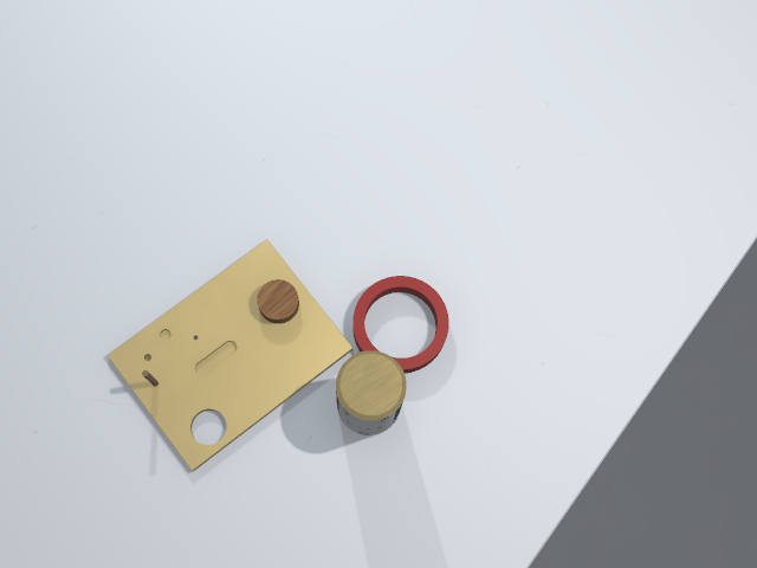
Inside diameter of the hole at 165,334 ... 11 millimetres
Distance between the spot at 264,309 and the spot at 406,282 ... 151 millimetres
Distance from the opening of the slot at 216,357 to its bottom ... 5 millimetres
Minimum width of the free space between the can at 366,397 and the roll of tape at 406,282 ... 5 millimetres
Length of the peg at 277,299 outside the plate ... 20 millimetres
